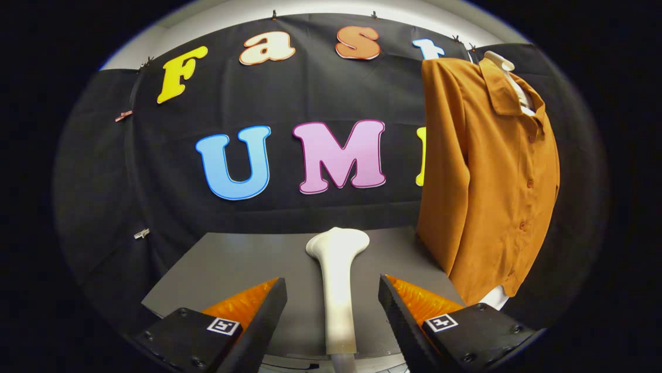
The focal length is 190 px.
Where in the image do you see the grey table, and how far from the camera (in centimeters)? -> column 228, row 268, 30.8 cm
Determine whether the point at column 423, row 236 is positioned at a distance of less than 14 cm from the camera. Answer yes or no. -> No
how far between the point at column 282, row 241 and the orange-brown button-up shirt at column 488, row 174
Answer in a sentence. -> The actual distance between the point at column 282, row 241 and the orange-brown button-up shirt at column 488, row 174 is close to 43.2 cm.
